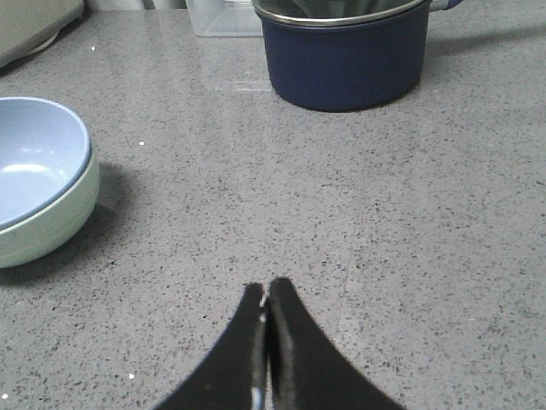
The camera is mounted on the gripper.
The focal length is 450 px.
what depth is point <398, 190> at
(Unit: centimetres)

33.9 cm from the camera.

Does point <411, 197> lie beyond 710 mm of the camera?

No.

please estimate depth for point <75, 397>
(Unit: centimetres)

I'd estimate 25.1 cm.

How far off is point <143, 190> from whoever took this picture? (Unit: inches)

I'd estimate 14.8 in.

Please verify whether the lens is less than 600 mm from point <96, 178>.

Yes.

